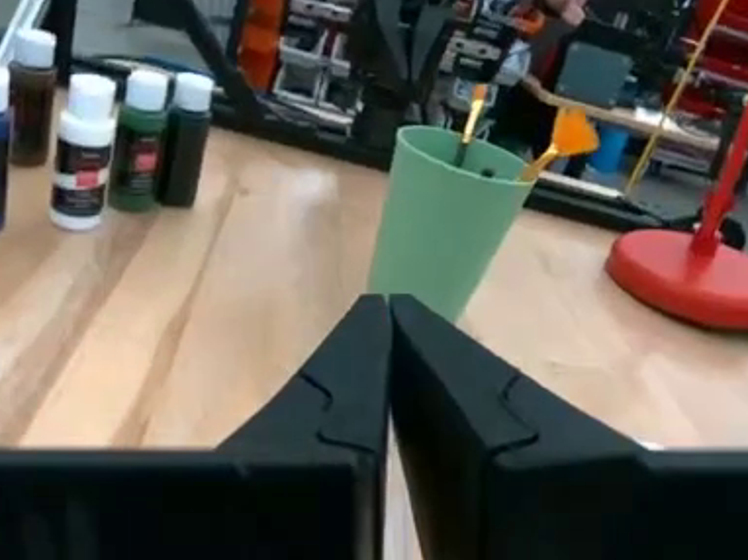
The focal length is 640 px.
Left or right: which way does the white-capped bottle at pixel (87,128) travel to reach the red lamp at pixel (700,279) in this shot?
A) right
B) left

A) right

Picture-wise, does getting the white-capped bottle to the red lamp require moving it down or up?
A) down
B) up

A) down

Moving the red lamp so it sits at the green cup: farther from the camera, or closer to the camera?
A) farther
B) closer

B) closer

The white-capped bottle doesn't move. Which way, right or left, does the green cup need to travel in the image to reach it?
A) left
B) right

A) left

